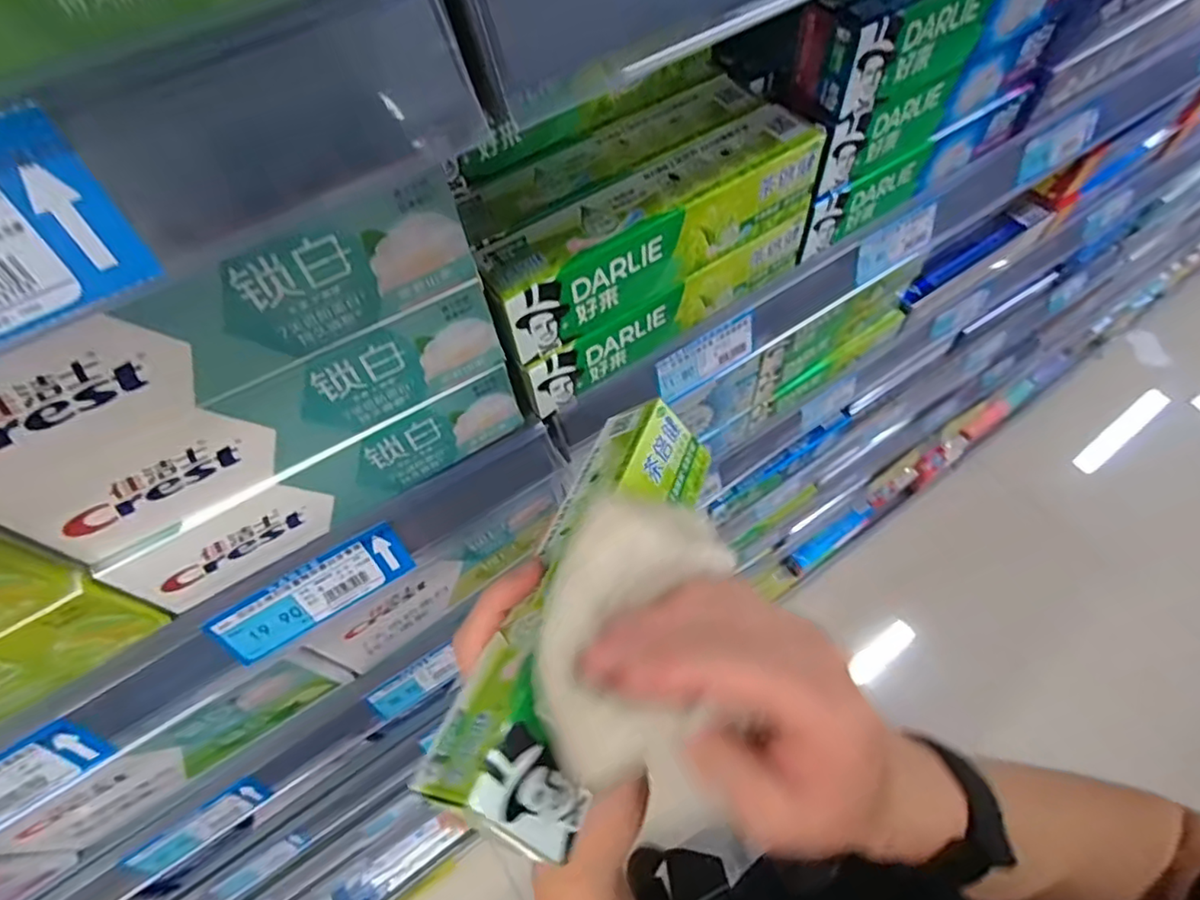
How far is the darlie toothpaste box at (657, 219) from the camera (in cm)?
32.6
